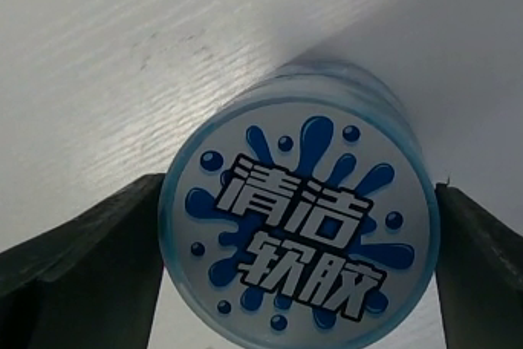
The round blue-white tin @ [298, 215] measures 63 millimetres across.
The image puts the round blue-white tin @ [298, 215] at a depth of 133 millimetres.
